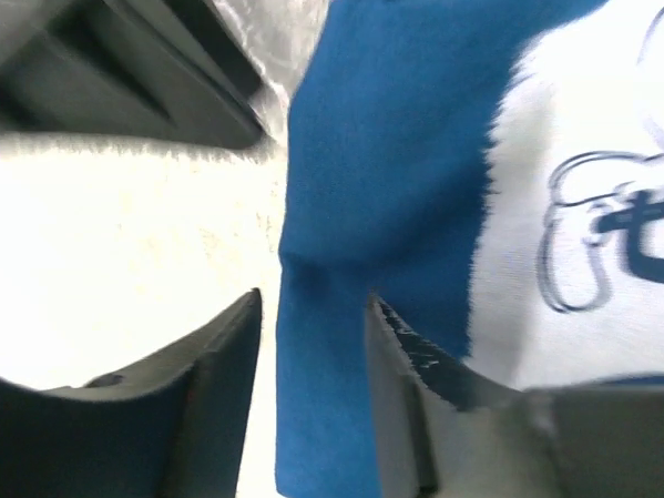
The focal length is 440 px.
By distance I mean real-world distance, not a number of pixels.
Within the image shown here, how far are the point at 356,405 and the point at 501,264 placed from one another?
8.5 cm

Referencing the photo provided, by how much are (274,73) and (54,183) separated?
0.236m

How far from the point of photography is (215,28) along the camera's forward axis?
0.559 feet

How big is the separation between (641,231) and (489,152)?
50 mm

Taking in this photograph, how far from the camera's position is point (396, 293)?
0.536 feet

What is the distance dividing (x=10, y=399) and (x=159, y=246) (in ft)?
0.842

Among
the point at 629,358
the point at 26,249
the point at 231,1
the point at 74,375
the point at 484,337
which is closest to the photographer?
the point at 629,358

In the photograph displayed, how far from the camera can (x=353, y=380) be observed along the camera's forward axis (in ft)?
0.587

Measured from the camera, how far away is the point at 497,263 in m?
0.138

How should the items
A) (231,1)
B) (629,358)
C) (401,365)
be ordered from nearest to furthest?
1. (401,365)
2. (629,358)
3. (231,1)

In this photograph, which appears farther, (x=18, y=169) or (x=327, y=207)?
(x=18, y=169)

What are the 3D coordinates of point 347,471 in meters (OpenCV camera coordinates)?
(0.006, 0.093, 0.178)

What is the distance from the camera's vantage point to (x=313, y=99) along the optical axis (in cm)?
18.7

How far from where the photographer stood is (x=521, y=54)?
0.143 metres

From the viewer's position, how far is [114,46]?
126 mm

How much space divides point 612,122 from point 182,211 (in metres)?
0.226

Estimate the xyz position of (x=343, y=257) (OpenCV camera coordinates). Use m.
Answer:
(0.004, 0.004, 0.175)

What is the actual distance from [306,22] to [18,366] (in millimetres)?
399

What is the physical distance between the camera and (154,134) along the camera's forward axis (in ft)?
0.483

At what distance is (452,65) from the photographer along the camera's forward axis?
0.510 feet

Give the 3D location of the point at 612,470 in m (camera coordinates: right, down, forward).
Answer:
(0.019, 0.015, 0.029)

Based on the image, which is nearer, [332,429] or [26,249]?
[332,429]

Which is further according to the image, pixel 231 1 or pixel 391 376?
pixel 231 1
